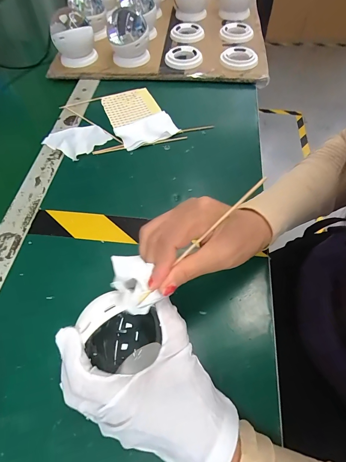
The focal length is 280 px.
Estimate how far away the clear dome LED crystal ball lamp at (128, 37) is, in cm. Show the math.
Edges: (127, 7), (128, 68)
Real size ≈ 11.2 cm
Size in the image = √((128 − 127)² + (68 − 7)²) = 61 px
Distance = focal length × real size ÷ size in the image = 280 × 11.2 ÷ 61 = 51.4 cm
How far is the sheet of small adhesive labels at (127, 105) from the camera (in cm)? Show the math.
Edges: (106, 114), (153, 98)
Real size ≈ 8.9 cm
Size in the image = √((153 − 106)² + (114 − 98)²) = 50 px
Distance = focal length × real size ÷ size in the image = 280 × 8.9 ÷ 50 = 49.8 cm
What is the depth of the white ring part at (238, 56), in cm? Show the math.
Edges: (220, 58), (258, 58)
Real size ≈ 7.2 cm
Size in the image = 258 − 220 = 38 px
Distance = focal length × real size ÷ size in the image = 280 × 7.2 ÷ 38 = 53.1 cm
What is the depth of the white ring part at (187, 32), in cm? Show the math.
Edges: (170, 33), (204, 33)
Real size ≈ 7.4 cm
Size in the image = 204 − 170 = 34 px
Distance = focal length × real size ÷ size in the image = 280 × 7.4 ÷ 34 = 60.9 cm
